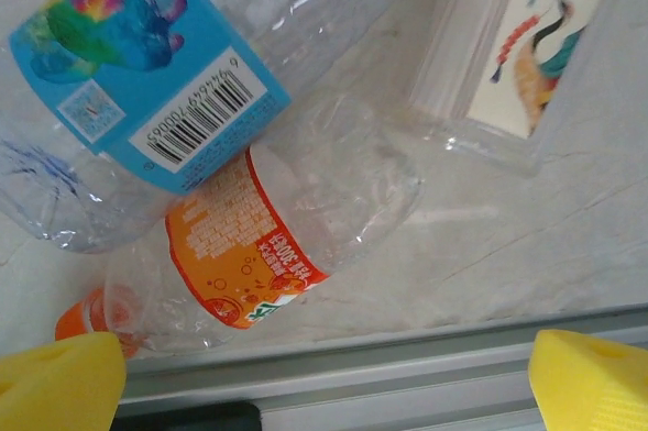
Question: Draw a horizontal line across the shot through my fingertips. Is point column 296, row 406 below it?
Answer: Yes.

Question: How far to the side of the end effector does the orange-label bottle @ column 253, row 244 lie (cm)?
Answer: Left by 2.3 centimetres.

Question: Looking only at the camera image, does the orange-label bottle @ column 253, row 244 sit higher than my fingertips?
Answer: Yes.

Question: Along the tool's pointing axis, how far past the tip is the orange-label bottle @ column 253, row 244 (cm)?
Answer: Roughly 5.1 centimetres.

